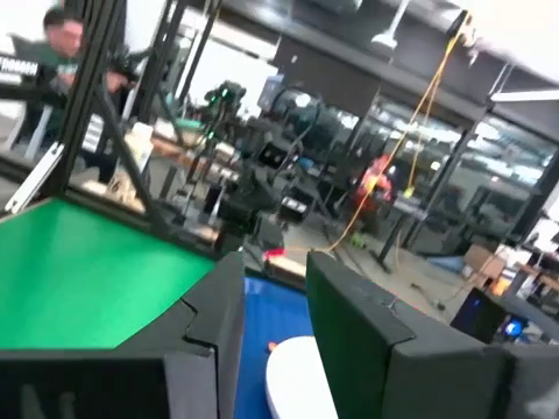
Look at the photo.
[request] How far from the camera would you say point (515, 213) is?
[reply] 509.8 cm
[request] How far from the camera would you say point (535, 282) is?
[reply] 358.4 cm
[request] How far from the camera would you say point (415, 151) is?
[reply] 488.6 cm
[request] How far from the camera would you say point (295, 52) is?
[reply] 456.7 cm
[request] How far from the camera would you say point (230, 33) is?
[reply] 451.2 cm
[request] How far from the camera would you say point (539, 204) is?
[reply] 498.4 cm
